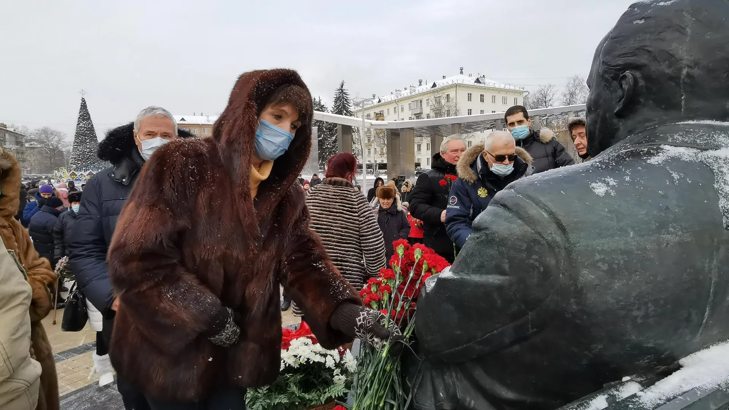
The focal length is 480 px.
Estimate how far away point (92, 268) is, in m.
1.81
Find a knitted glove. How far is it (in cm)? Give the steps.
Position in the image: (364, 325)
Edge pixels: (332, 312), (401, 339)
Apparent span = sqrt((401 - 332)^2 + (339 - 312)^2) = 74 px
True span: about 21.2 cm
Distance = focal length * true span / apparent span = 480 * 21.2 / 74 = 137.5 cm
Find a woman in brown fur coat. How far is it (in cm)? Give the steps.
Position in the image: (224, 256)
Edge pixels: (186, 408), (277, 69)
Apparent span = sqrt((277 - 186)^2 + (408 - 69)^2) = 351 px
True span: about 100.8 cm
Distance = focal length * true span / apparent span = 480 * 100.8 / 351 = 137.8 cm
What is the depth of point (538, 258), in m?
0.87
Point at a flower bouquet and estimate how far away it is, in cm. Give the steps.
Position in the image: (397, 314)
Edge pixels: (371, 409), (413, 245)
Apparent span = sqrt((413 - 371)^2 + (409 - 245)^2) = 169 px
True span: about 49.2 cm
Distance = focal length * true span / apparent span = 480 * 49.2 / 169 = 139.7 cm
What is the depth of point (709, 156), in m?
0.90
